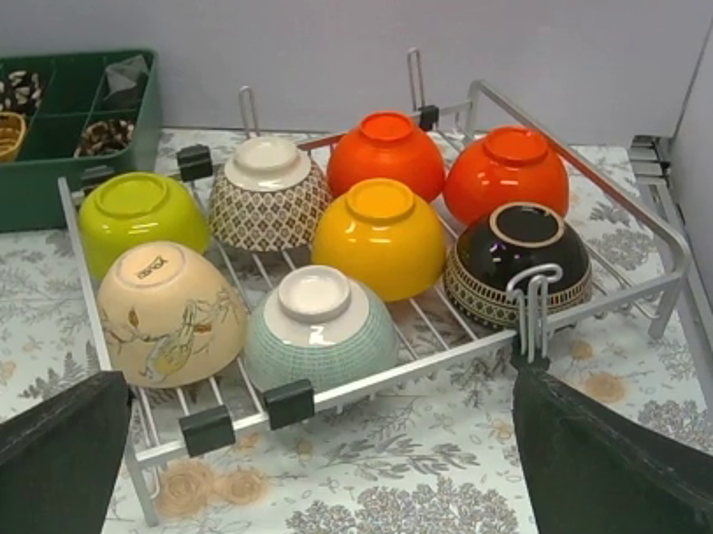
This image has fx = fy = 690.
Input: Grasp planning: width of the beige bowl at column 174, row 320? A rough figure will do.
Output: About 9 cm
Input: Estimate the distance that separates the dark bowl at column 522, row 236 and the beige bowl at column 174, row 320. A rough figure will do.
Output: About 25 cm
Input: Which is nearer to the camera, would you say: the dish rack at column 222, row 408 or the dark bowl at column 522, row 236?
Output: The dish rack
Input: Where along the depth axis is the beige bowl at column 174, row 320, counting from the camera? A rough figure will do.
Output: About 46 cm
